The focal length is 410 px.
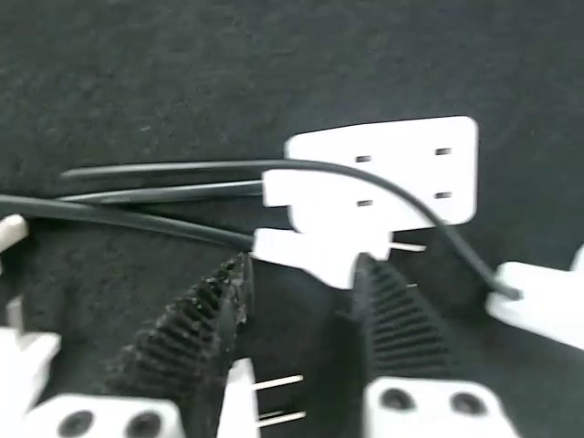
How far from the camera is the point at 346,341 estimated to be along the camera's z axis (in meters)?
0.126

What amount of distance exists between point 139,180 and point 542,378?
145mm

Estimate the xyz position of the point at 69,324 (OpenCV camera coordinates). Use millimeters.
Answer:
(-57, 30, 110)

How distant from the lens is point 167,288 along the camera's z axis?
0.113 meters

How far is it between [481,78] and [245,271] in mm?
86

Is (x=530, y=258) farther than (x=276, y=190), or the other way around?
(x=530, y=258)

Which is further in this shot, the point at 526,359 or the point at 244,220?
the point at 526,359

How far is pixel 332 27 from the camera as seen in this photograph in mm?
108

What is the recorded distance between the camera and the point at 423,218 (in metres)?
0.120

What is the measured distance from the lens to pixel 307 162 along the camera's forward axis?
110 millimetres

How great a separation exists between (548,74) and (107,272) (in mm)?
137

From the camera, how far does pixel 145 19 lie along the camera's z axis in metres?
0.100

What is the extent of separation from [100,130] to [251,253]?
5.0cm

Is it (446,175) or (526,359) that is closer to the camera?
(446,175)

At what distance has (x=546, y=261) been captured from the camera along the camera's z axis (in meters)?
0.133

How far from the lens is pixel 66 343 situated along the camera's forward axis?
4.37 inches

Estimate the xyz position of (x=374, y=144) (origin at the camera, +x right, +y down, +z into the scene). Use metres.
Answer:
(0.024, -0.019, 0.112)

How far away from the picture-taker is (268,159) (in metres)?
0.111

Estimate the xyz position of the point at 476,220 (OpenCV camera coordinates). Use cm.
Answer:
(5.8, 0.2, 12.6)

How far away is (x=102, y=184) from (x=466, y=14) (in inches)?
4.22

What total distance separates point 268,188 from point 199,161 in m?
0.019
